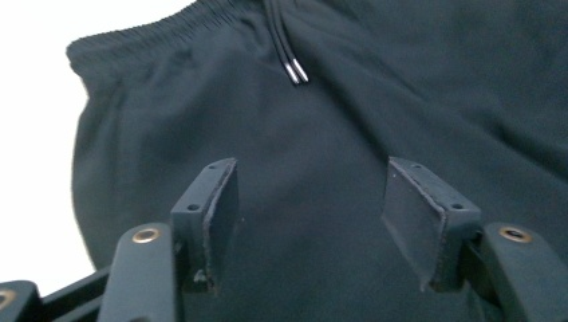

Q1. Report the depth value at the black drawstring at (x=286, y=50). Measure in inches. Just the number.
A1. 9.9

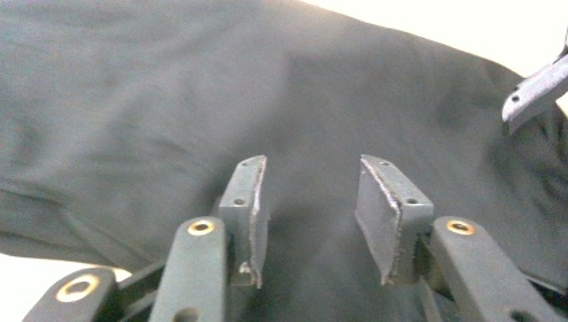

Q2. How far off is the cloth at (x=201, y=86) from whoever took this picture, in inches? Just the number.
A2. 8.7

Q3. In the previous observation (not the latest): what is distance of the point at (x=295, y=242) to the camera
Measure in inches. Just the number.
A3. 6.9

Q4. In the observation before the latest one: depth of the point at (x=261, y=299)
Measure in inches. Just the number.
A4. 6.4

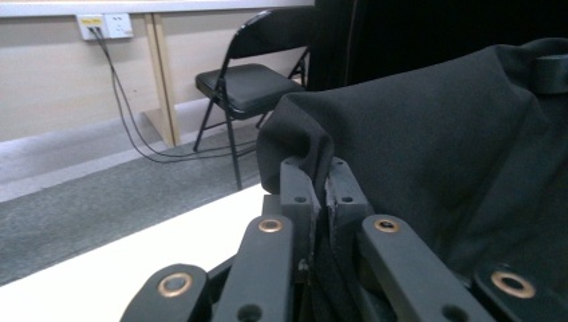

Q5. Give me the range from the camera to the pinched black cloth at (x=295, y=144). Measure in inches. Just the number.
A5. 4.9

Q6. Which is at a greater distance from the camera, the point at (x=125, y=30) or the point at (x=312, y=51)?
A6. point at (x=312, y=51)

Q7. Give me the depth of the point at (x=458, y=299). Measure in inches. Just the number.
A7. 1.9

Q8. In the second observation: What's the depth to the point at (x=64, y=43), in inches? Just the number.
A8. 9.3

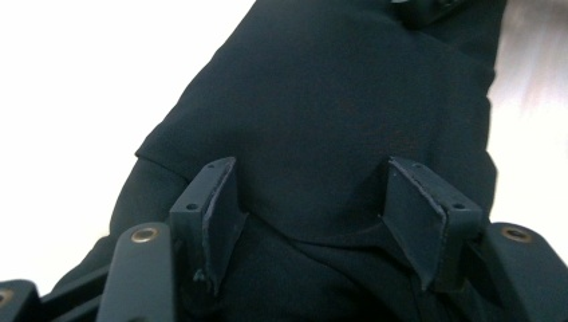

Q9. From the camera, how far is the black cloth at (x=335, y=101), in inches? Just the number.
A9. 6.4

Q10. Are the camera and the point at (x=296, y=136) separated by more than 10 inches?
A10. no

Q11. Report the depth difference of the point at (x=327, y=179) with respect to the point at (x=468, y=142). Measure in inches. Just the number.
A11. -1.2

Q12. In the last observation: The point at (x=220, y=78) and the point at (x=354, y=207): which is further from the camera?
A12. point at (x=220, y=78)

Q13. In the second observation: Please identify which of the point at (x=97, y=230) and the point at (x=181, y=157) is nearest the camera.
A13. point at (x=97, y=230)

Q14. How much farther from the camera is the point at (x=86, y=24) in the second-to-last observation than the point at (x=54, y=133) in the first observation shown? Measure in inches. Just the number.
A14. 33.5

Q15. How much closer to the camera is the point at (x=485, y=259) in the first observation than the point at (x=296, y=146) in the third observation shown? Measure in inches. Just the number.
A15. 2.4

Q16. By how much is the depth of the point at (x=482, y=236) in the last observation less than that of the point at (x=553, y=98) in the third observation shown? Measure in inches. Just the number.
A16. 4.5

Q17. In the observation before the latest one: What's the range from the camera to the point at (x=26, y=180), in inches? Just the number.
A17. 49.0

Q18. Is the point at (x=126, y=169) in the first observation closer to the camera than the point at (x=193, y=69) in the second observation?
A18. yes

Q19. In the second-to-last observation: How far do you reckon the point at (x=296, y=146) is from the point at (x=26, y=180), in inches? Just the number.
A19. 62.4

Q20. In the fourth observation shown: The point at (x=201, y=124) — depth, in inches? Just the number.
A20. 5.5

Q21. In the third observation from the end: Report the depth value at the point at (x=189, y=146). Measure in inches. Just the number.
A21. 7.6

